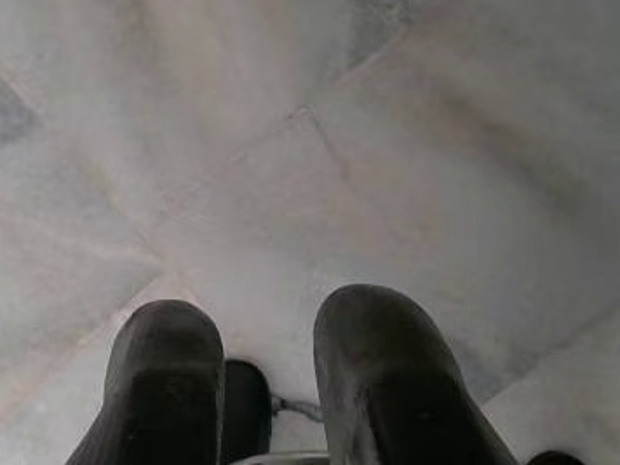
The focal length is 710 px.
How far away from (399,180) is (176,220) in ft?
0.69

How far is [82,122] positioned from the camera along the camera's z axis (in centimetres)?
64.9

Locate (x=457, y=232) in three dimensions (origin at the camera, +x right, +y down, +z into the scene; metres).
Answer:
(0.134, 0.001, 0.679)

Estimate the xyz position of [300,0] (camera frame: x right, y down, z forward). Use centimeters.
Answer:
(-1.1, -21.5, 68.8)

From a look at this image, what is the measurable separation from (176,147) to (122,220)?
8.4 centimetres

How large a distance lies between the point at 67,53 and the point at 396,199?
1.094ft

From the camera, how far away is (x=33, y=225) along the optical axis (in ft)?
2.08

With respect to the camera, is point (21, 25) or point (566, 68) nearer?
point (21, 25)

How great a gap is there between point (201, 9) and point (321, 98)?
0.14 m

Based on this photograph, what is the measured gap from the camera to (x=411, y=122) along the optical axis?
687 mm

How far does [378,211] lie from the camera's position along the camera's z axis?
2.207ft

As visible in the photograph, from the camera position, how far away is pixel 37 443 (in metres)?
0.61

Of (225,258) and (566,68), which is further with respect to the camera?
(566,68)

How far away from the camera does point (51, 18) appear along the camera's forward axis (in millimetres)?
656

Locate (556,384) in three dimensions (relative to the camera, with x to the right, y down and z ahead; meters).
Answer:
(0.225, 0.140, 0.674)

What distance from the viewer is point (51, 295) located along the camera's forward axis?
2.060 feet

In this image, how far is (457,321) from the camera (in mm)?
669

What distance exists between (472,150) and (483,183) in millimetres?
32

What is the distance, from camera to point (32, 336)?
62.2cm

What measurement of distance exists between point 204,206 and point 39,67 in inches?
7.93

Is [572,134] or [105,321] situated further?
[572,134]
